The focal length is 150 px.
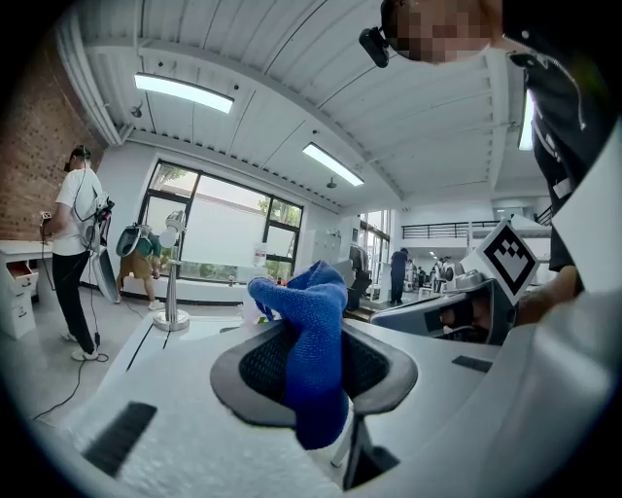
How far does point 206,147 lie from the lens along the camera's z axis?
2.13 meters

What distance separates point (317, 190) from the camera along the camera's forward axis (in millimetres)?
3593

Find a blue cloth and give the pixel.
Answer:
(308, 343)

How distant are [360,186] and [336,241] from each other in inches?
59.29

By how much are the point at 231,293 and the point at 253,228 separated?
4.925ft

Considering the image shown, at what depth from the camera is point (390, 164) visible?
217.0 cm

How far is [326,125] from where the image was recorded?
4.822ft

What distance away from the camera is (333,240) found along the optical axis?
3.76 meters

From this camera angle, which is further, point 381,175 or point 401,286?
point 401,286

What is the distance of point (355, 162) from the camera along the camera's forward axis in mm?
2315

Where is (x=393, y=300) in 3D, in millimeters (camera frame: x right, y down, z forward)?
(2078, 1335, 3320)

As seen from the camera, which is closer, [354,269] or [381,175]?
[381,175]

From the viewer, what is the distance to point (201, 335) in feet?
1.36

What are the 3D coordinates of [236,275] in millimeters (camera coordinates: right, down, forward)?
(-1632, 622, 2988)

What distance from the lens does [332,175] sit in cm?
284.5

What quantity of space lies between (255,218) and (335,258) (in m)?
2.25

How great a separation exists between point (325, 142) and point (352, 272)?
320.0cm

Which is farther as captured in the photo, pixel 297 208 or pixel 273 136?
pixel 297 208
